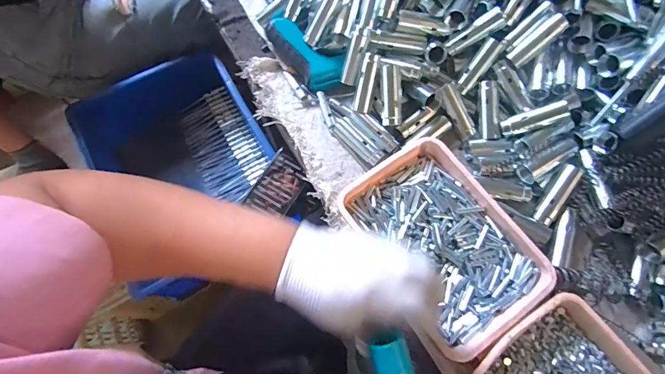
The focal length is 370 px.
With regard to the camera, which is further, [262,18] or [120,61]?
[120,61]

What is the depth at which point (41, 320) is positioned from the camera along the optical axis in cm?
21.3

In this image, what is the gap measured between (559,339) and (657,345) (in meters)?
0.10

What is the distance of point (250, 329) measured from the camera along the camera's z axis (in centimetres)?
44.7

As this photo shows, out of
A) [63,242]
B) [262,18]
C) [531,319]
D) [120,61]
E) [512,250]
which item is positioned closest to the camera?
[63,242]

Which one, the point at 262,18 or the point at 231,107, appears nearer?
the point at 262,18

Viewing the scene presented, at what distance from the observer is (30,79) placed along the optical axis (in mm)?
755

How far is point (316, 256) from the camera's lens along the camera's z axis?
0.964ft

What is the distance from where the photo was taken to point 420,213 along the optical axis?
39.8 cm

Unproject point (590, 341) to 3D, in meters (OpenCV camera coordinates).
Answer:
(0.255, 0.152, 0.361)

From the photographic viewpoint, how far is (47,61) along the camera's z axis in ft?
2.41

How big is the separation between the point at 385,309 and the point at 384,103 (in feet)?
0.82

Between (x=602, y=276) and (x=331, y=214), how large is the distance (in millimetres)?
295

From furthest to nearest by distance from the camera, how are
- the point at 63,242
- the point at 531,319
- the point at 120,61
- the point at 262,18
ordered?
the point at 120,61 > the point at 262,18 > the point at 531,319 > the point at 63,242

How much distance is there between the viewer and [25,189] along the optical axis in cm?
29.7

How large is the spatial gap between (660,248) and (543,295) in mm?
135

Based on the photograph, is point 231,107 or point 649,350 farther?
point 231,107

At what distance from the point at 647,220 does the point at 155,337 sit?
3.278 feet

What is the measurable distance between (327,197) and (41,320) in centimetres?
27.2

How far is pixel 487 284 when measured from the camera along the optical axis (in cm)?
37.7

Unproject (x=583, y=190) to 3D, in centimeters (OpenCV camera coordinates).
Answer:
(27.3, 0.3, 39.2)

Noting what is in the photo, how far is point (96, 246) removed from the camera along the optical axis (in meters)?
0.26

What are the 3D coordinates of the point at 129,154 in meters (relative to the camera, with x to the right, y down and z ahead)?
(-0.422, -0.069, 0.782)
